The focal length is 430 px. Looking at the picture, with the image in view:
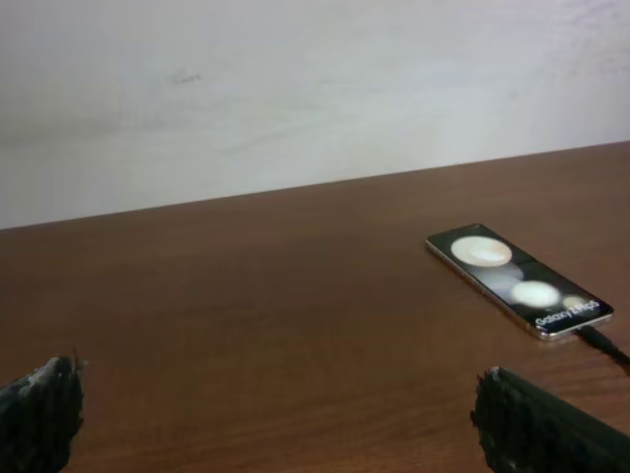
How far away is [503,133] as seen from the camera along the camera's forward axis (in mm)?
653

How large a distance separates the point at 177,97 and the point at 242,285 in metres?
0.278

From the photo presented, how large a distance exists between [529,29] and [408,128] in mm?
198

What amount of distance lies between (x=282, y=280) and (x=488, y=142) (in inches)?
16.26

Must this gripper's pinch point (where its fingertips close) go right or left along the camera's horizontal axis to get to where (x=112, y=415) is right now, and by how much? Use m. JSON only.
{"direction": "left", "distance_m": 0.140}

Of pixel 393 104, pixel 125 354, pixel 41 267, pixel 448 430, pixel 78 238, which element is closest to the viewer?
pixel 448 430

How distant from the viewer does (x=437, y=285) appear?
0.409 meters

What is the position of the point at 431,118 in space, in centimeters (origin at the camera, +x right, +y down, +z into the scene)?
(16.5, -16.8, 62.1)

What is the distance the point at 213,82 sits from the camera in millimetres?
542

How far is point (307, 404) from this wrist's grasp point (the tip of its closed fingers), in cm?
22.2

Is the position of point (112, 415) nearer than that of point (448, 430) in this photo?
No

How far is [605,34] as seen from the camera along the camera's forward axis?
60.7cm

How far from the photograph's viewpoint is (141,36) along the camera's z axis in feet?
1.646

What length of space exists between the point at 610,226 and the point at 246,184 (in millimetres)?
448

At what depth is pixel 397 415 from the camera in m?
0.288

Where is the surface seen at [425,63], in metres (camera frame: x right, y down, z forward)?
(0.148, -0.232, 0.581)

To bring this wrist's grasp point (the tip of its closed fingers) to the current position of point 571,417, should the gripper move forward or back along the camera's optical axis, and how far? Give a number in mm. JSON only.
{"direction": "back", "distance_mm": 21}

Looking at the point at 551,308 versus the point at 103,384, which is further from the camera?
the point at 551,308

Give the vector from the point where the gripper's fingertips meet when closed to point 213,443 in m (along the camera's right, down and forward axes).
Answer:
(-0.060, 0.102, 0.180)

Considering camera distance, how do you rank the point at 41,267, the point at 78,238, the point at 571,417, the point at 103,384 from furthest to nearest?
1. the point at 78,238
2. the point at 41,267
3. the point at 103,384
4. the point at 571,417

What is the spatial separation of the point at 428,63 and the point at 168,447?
543mm

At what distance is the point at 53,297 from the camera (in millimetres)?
429

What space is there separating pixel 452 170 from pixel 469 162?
0.126 ft

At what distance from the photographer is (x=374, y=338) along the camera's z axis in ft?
1.157

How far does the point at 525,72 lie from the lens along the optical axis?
24.15 inches

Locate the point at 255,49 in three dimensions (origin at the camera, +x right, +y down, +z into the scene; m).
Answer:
(-0.076, -0.236, 0.534)

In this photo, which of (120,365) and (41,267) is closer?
(120,365)
